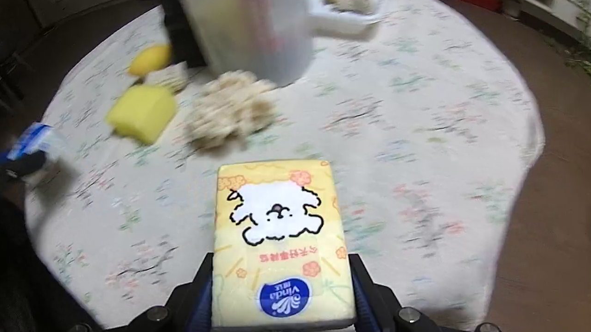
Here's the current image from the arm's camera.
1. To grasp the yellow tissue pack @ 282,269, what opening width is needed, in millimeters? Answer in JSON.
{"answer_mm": 49}
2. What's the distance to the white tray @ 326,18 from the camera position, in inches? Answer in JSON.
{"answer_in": 11}
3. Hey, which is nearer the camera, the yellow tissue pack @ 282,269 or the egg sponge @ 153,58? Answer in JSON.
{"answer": "yellow tissue pack"}
